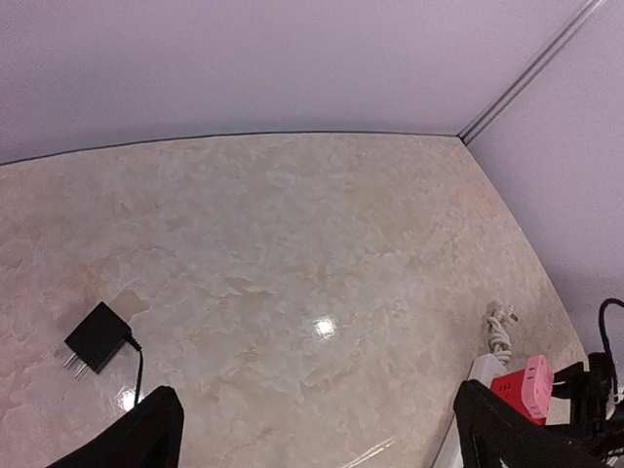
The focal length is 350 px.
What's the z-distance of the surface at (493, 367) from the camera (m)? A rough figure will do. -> about 0.39 m
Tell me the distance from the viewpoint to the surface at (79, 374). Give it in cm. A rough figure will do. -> about 22 cm
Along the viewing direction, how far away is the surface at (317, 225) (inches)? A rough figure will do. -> about 17 in
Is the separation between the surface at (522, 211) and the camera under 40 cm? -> no
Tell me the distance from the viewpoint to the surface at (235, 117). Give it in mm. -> about 435 mm
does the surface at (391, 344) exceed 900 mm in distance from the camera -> no
